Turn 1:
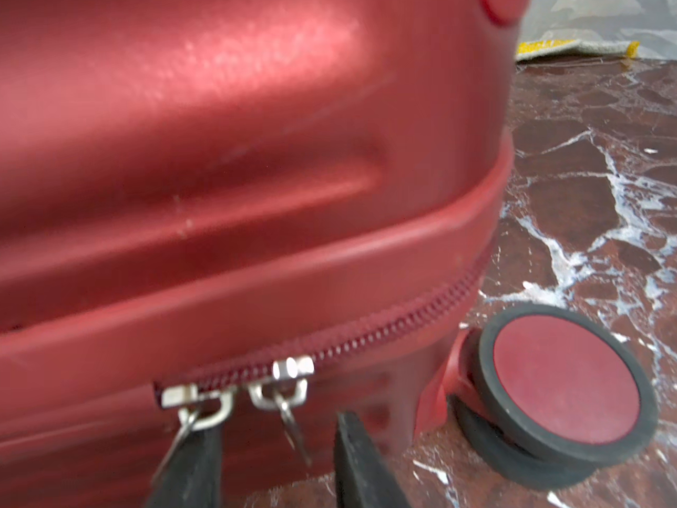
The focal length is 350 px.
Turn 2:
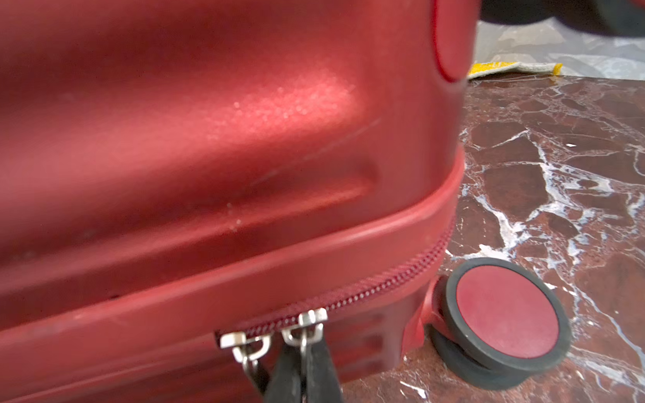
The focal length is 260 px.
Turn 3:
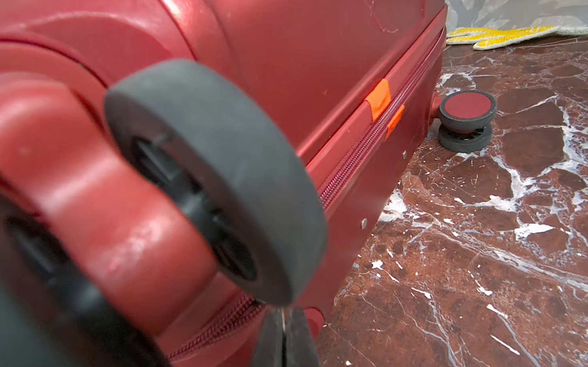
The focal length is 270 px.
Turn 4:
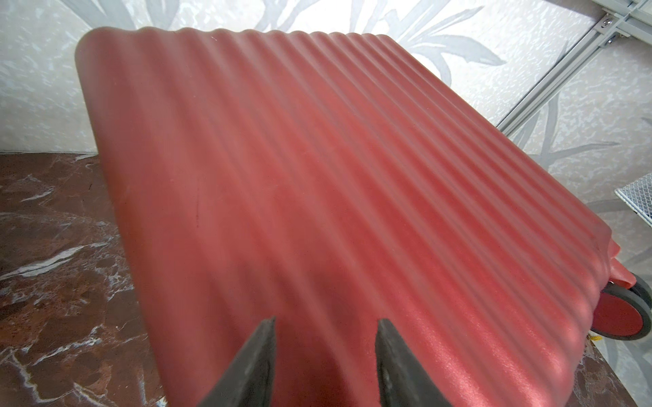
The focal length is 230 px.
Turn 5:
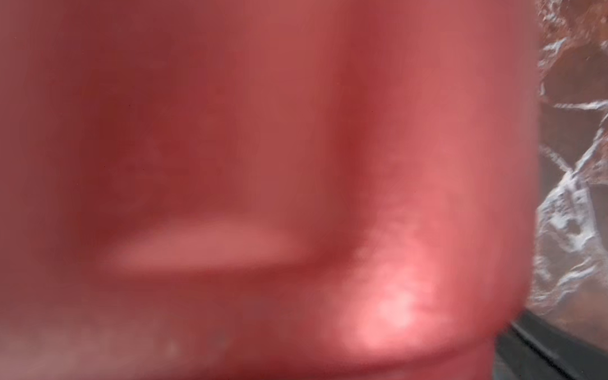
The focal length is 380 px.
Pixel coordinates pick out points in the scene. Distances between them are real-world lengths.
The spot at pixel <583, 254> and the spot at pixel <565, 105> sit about 0.11 metres from each other.
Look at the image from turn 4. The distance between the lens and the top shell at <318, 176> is 0.15 metres.
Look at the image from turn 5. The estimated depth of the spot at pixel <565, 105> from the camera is 0.27 metres.
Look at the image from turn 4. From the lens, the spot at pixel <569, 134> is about 0.52 metres away.
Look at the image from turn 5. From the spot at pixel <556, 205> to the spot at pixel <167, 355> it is 0.31 metres.
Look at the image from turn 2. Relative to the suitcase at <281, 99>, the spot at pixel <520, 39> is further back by 0.45 metres.
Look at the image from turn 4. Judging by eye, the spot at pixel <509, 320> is 0.13 metres from the camera.
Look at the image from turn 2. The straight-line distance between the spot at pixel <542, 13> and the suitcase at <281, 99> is 0.07 metres.
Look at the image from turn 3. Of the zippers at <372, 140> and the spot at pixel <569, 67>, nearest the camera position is the zippers at <372, 140>.
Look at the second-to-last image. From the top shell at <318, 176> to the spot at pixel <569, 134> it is 0.70 metres.
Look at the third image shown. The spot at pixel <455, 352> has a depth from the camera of 0.19 metres.
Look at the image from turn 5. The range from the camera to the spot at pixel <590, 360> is 0.11 metres.
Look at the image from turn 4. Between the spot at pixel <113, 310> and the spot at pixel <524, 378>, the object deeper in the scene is the spot at pixel <113, 310>.
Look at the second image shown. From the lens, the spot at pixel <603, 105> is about 0.35 metres away.
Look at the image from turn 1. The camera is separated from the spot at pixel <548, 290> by 0.24 metres.
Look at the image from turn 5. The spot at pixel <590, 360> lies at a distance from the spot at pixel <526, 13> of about 0.10 metres.
